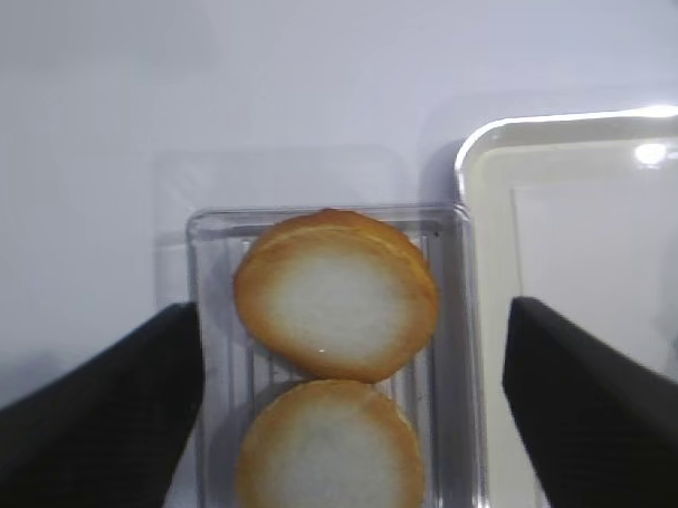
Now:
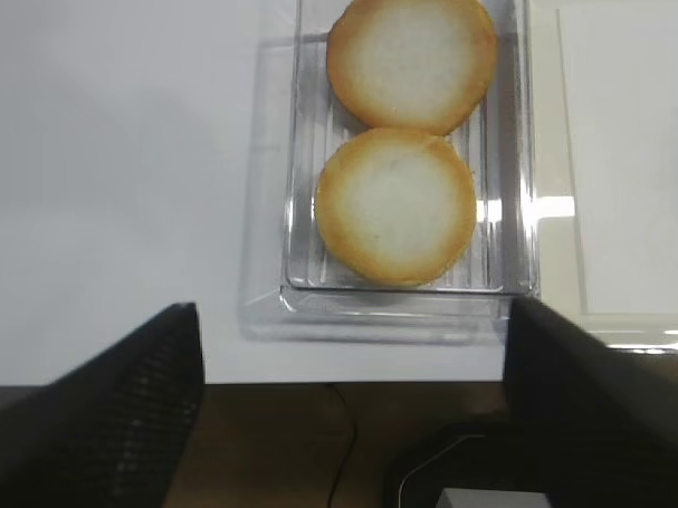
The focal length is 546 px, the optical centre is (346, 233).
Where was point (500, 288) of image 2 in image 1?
out of view
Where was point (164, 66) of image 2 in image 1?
[43, 275]
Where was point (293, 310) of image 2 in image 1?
out of view
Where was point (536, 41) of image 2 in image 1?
[490, 229]
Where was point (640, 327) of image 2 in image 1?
out of view
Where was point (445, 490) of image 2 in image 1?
hidden
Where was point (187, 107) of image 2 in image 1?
[78, 328]
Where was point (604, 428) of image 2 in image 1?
on the gripper
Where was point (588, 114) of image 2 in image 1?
hidden
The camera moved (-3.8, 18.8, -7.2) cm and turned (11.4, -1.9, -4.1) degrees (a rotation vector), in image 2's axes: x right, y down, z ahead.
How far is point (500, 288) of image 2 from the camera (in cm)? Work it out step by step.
Same point in image 1: out of view, so can't triangulate
Estimated depth: about 33.0 cm
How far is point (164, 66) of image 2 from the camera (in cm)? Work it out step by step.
Same point in image 1: (43, 275)
Lens distortion: small
Without the rotation = (43, 275) rotated by (-11.4, 1.9, 4.1) degrees = (51, 364)
Shift in y = 364 - 66 = 298 px
Pixels from centre = 364 - 233 = 131 px
Depth = (focal length * move down - pixels from centre * move ahead) / shift = (546 * 18.8 - 131 * (-7.2)) / 298 = (10264.8 - (-943.2)) / 298 = 11208 / 298 = 37.6 cm
